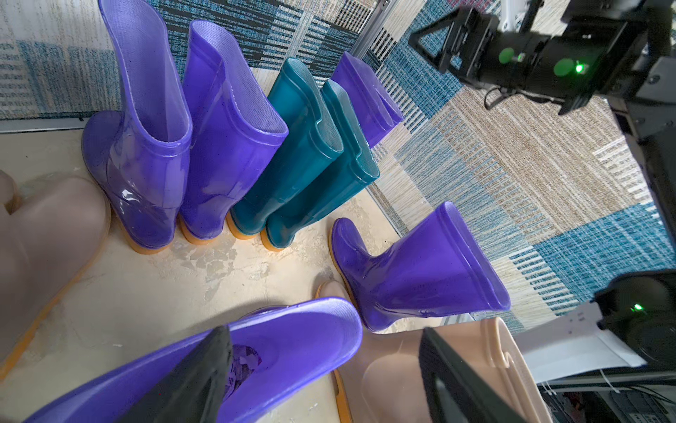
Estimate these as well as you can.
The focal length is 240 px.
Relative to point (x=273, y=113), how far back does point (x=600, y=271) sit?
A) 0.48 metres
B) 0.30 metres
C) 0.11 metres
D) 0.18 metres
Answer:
B
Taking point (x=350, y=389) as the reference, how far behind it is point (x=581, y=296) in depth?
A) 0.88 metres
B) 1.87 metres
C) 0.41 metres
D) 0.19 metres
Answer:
D
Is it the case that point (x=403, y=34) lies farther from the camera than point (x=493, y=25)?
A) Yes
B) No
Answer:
A
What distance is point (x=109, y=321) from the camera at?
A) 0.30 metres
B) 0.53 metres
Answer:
A
